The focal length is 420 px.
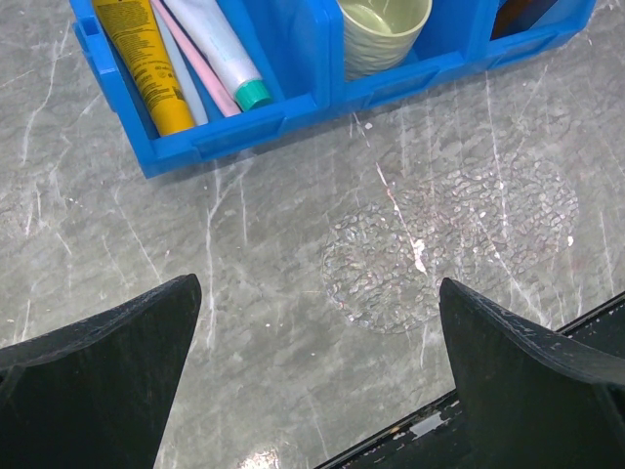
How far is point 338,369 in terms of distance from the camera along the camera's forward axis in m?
0.350

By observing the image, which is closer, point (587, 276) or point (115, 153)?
point (115, 153)

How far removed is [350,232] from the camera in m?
0.379

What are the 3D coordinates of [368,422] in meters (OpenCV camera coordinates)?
(0.047, 0.156, 0.346)

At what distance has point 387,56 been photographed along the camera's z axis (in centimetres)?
34.7

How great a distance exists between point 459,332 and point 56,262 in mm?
311

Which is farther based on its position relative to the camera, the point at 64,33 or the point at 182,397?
the point at 64,33

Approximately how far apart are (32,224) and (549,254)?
1.522 feet

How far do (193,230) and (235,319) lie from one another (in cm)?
8.1

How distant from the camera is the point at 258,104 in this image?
357 mm

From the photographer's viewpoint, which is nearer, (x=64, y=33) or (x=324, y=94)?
(x=324, y=94)

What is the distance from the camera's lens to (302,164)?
1.258ft

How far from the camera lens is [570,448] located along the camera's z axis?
0.213 ft

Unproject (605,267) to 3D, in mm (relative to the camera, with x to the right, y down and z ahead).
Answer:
(314, 35, 430)

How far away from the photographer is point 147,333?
4.40 inches

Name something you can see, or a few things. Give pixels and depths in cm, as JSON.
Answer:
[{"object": "slim pale toothbrush", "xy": [189, 88], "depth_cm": 36.3}, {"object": "yellow tube", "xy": [142, 63], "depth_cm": 34.3}, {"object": "white toothpaste", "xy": [219, 49], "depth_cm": 35.9}]

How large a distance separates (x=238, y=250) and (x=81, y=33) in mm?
182

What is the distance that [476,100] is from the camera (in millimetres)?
441
